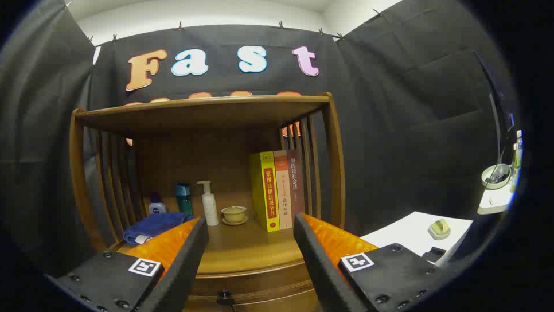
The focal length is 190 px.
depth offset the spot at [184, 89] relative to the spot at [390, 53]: -0.172 m
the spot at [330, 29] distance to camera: 1.520 m
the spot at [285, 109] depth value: 0.433 m
